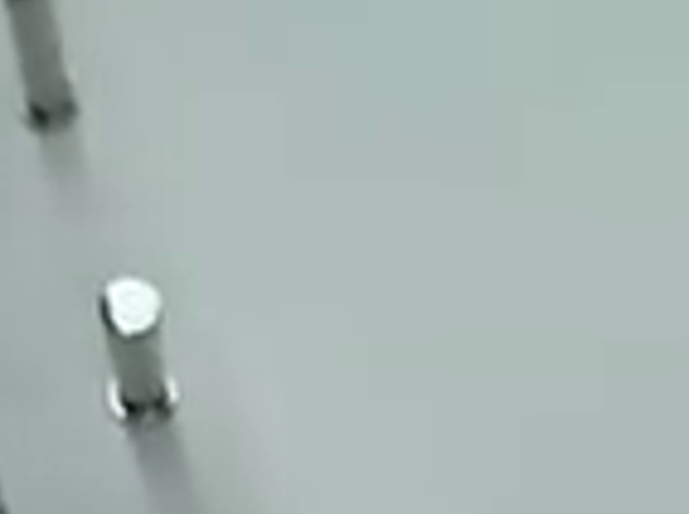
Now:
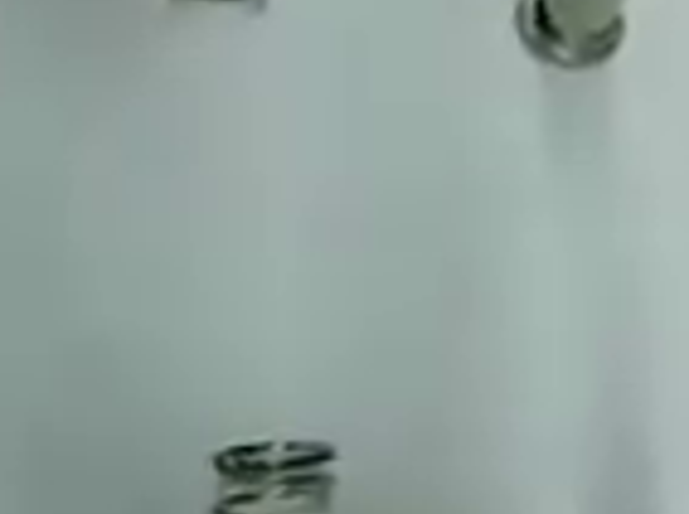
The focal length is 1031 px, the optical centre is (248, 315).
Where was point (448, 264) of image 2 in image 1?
[3, 253]
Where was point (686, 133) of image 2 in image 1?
[125, 145]
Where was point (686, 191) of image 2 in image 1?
[130, 176]
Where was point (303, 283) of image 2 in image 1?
out of view
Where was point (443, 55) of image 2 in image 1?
out of view
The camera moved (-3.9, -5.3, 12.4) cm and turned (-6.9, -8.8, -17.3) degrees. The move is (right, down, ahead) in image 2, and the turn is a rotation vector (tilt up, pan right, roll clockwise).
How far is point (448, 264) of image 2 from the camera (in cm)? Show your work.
In image 1: (3, 253)
Lens distortion: small
Corrected for the turn = (3, 253) rotated by (6.9, 8.8, 17.3) degrees = (208, 85)
Disparity in x = 208 - 448 = -240 px
Pixels from centre = 208 - 248 = -40 px
Depth = (focal length * move right - pixels from centre * move ahead) / disparity = (1031 * (-3.9) - (-40) * 12.4) / (-240) = (-4020.9 - (-496)) / (-240) = -3524.9 / (-240) = 14.7 cm
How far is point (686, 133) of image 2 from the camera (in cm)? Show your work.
In image 1: (125, 145)
Lens distortion: too large to triangulate
Depth by eye ~ 14.8 cm
